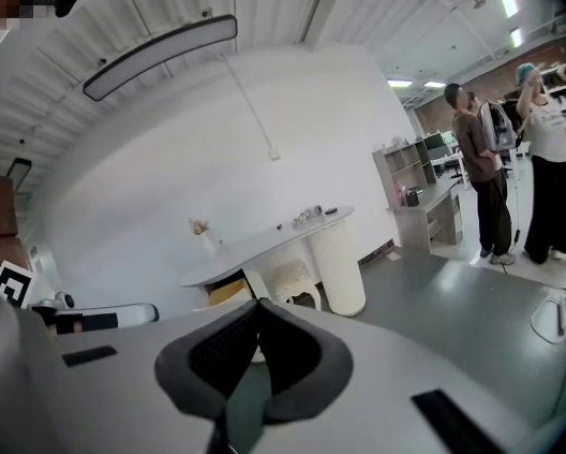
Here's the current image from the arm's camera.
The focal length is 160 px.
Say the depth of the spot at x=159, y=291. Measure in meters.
1.20 m
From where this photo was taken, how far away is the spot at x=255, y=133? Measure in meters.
1.27 m
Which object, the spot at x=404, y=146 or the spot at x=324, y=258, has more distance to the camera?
the spot at x=404, y=146
